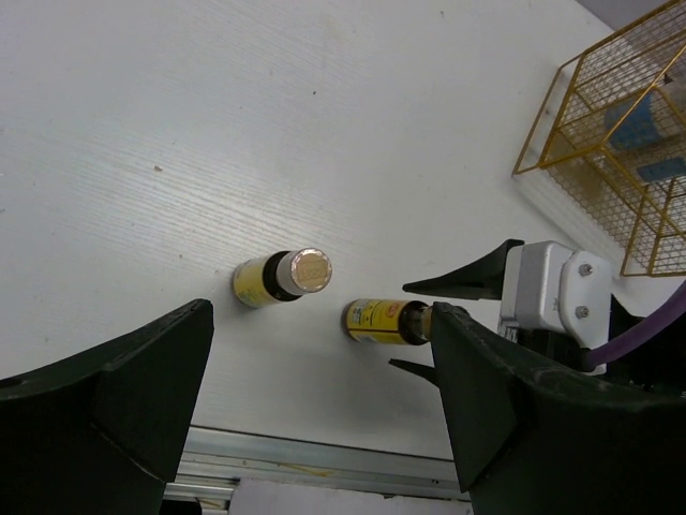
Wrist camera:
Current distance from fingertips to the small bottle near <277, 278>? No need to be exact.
131 millimetres
